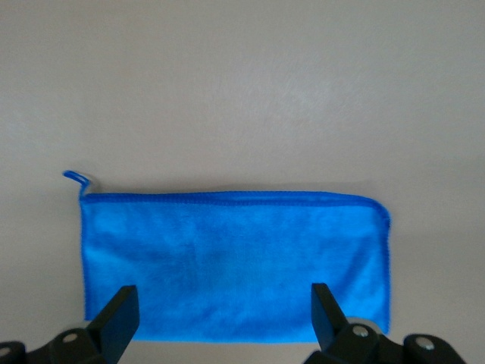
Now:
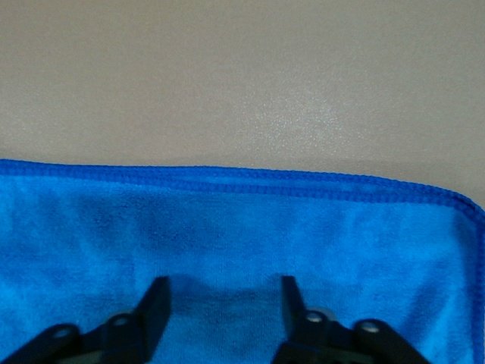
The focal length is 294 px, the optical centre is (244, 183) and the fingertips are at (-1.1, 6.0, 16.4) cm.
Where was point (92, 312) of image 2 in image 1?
[173, 274]
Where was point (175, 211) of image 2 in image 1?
[216, 217]
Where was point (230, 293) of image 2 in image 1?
[248, 260]
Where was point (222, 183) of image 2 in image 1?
[241, 200]
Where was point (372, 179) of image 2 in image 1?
[326, 193]
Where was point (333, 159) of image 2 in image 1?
[303, 182]
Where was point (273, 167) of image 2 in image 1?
[269, 189]
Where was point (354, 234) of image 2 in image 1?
[316, 225]
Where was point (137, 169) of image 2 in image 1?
[193, 195]
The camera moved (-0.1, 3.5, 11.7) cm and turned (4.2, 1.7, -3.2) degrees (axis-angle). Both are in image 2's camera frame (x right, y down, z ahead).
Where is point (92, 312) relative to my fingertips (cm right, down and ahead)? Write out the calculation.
Match in image 1: (173, 274)
Lens distortion: small
With the camera's turn undone = (173, 274) rotated by (-4.2, -1.7, 3.2) degrees = (156, 294)
Parallax in x = 156 - 92 = 64 px
Pixels from centre = 156 - 244 = -88 px
Depth = (focal length * move right - pixels from centre * move ahead) / parallax = (294 * (-0.1) - (-88) * 11.7) / 64 = (-29.4 - (-1029.6)) / 64 = 1000.2 / 64 = 15.6 cm
Right of the camera: about -8.2 cm
Down from the camera: about 7.0 cm
Offset = (right, down, depth) - fingertips = (-8.2, 7.0, 15.6) - (-1.1, 6.0, 16.4) = (-7.1, 1.0, -0.8) cm
If I closed now, would that point be between the fingertips? no
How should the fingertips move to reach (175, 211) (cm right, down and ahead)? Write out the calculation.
Match in image 1: (216, 217)
Lens distortion: small
With the camera's turn undone = (216, 217) rotated by (-4.2, -1.7, 3.2) degrees = (204, 237)
Parallax in x = 204 - 175 = 29 px
Pixels from centre = 204 - 244 = -40 px
Depth = (focal length * move right - pixels from centre * move ahead) / parallax = (294 * (-0.1) - (-40) * 11.7) / 29 = (-29.4 - (-468)) / 29 = 438.6 / 29 = 15.1 cm
Right of the camera = (x - centre x) * depth / focal length = (175 - 244) * 15.1 / 294 = -3.5 cm
Down from the camera = (y - centre y) * depth / focal length = (211 - 183) * 15.1 / 294 = 1.4 cm
Offset = (right, down, depth) - fingertips = (-3.5, 1.4, 15.1) - (-1.1, 6.0, 16.4) = (-2.4, -4.6, -1.3) cm
If I closed now, would that point be between the fingertips? no
